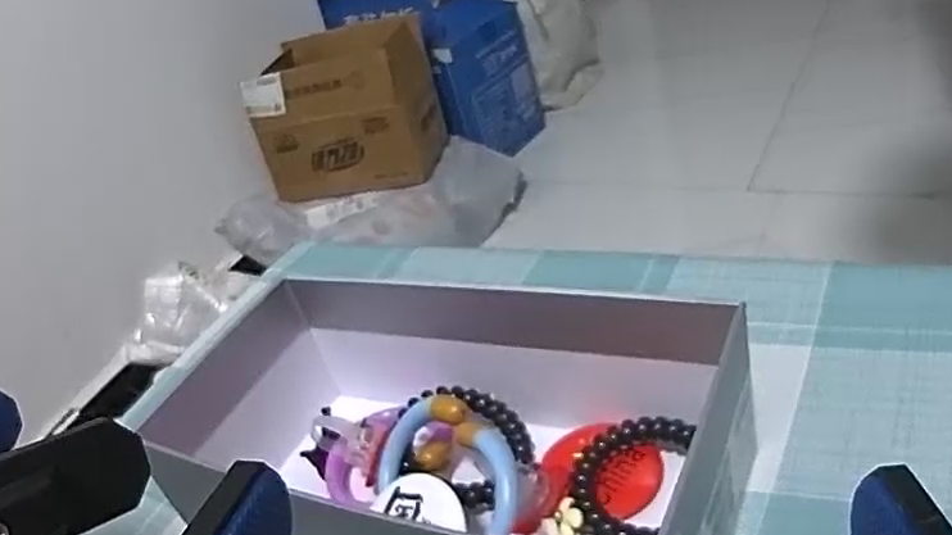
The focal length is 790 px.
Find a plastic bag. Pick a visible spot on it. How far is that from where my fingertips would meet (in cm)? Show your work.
Where the fingertips would meet: at (581, 471), depth ≈ 12.9 cm
Plastic bag: at (472, 189), depth ≈ 122.5 cm
Forward = object depth - fingertip depth = 122.5 - 12.9 = 109.6 cm
Right of the fingertips ≈ -16.0 cm
Down from the fingertips ≈ -13.7 cm
Total distance = sqrt(forward^2 + right^2 + down^2) = sqrt(109.6^2 + (-16.0)^2 + (-13.7)^2) = 111.6 cm
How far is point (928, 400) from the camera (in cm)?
25.5
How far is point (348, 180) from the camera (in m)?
1.182
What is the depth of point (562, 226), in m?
1.250
